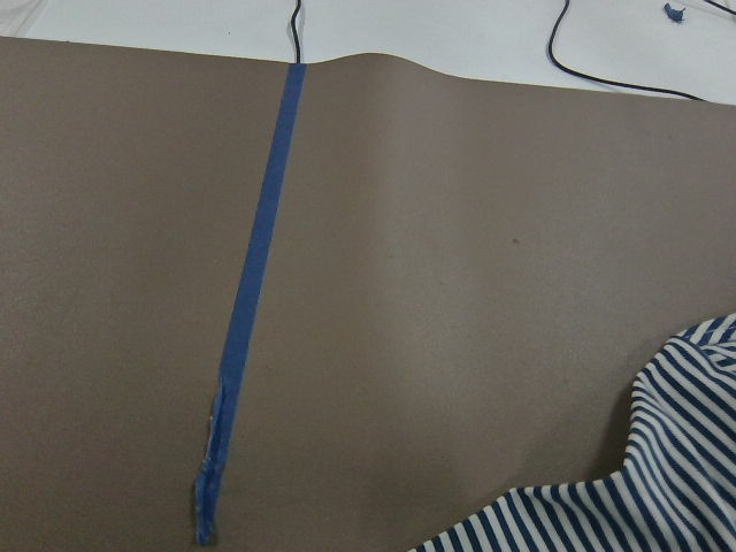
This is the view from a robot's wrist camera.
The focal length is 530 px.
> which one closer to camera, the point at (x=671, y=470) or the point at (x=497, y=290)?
point at (x=671, y=470)
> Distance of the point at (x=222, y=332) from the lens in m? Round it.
0.22
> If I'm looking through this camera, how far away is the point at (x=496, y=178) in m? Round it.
0.28
